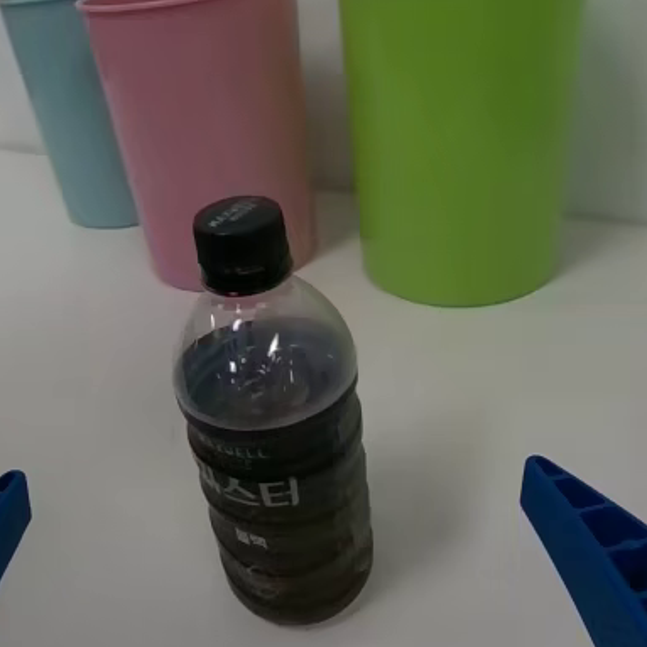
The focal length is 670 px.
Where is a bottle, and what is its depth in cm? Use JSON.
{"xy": [266, 386], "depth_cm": 22.0}
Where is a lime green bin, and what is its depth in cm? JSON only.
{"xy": [460, 93], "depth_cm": 39.6}
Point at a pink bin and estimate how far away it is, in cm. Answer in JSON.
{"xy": [193, 93], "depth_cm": 45.0}
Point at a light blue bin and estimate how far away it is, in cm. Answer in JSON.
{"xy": [51, 48], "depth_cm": 57.9}
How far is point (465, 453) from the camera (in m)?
0.36
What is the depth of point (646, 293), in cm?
46.3
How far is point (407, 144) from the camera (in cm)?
42.6
